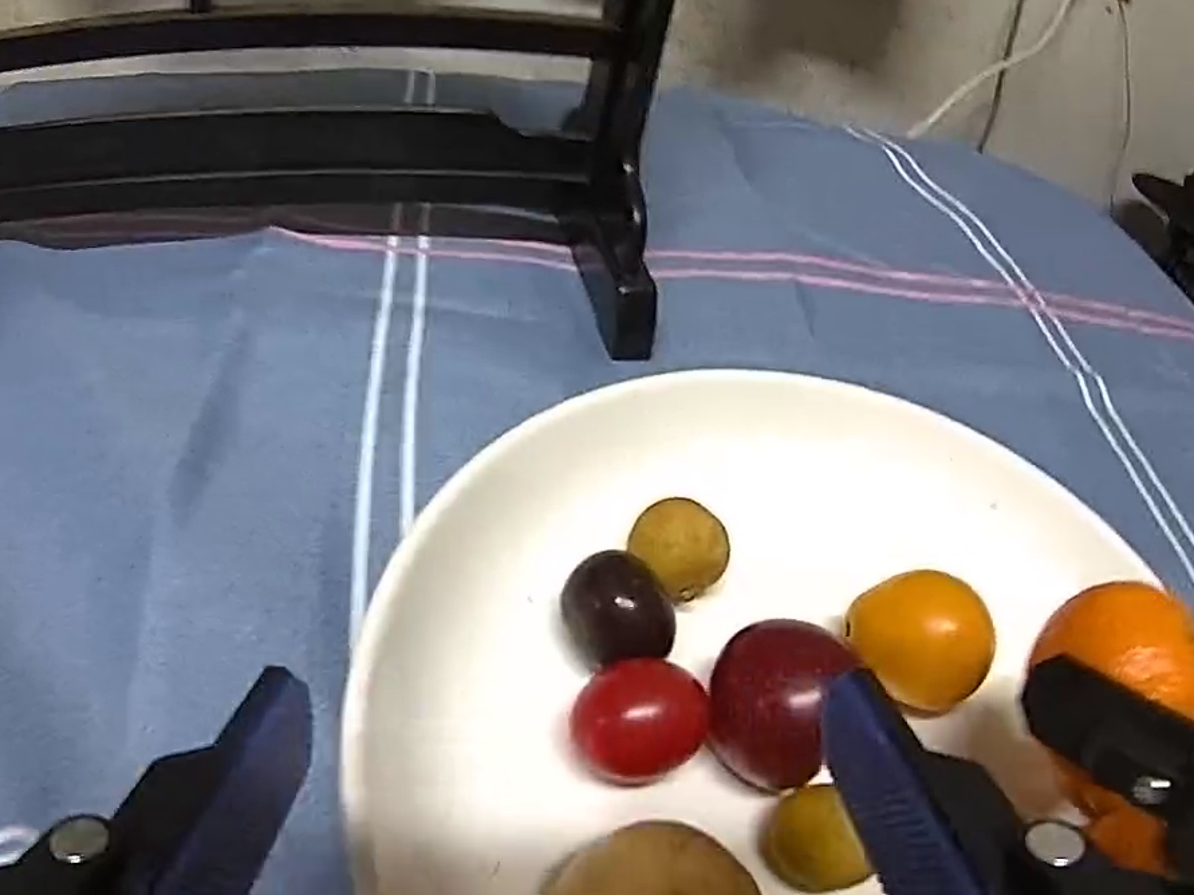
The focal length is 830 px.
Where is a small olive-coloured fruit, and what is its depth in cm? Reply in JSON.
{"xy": [811, 840], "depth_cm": 15.6}
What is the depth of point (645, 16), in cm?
28.0
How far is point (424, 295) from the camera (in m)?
0.319
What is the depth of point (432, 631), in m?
0.180
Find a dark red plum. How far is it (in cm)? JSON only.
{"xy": [775, 701], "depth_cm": 16.6}
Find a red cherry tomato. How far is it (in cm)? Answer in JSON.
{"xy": [641, 717], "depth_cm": 16.7}
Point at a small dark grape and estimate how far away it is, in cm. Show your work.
Pixel: (617, 606)
Endpoints: (560, 618), (668, 598)
Size in pixels = sqrt((668 - 560)**2 + (618 - 598)**2) = 110 px
Physical size ~ 2.6 cm
Distance = focal length * physical size / size in pixels = 830 * 2.6 / 110 = 19.6 cm
